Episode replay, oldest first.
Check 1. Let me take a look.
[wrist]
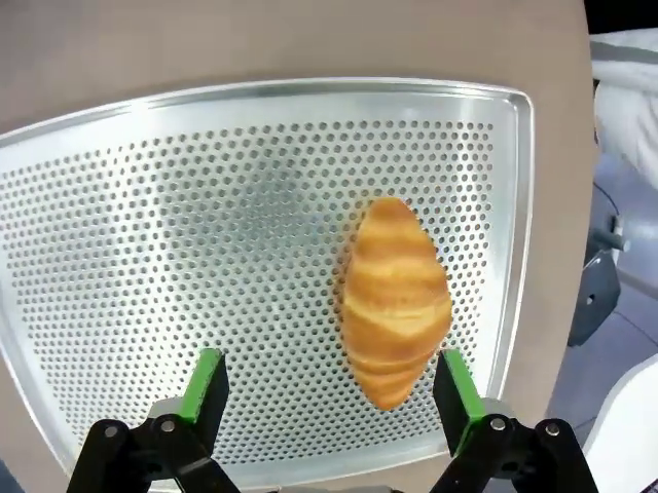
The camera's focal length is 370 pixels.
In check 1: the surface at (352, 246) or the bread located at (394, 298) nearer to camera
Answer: bread located at (394, 298)
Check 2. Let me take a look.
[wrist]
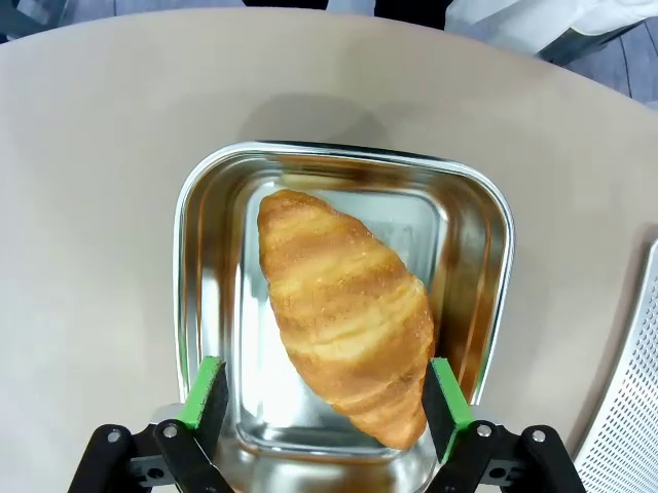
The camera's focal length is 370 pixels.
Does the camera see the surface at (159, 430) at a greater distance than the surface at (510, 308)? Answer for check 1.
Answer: No
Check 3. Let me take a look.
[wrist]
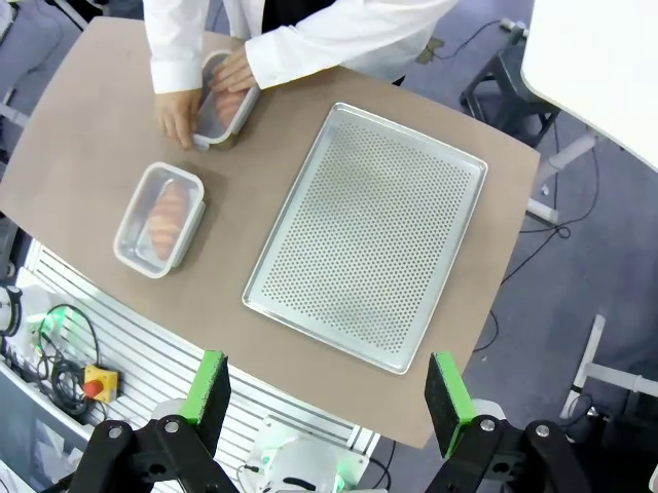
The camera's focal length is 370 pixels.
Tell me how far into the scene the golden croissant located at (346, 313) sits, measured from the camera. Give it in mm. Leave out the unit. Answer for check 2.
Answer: 141
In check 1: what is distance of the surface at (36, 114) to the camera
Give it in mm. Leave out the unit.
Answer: 176
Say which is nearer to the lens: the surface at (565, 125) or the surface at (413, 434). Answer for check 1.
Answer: surface at (565, 125)
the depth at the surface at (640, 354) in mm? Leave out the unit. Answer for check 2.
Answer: 200
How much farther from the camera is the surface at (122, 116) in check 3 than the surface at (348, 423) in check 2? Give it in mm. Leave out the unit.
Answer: 498
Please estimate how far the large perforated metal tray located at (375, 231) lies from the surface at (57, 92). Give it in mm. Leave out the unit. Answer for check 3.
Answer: 893
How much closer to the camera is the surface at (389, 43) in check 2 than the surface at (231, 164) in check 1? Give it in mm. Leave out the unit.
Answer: 48
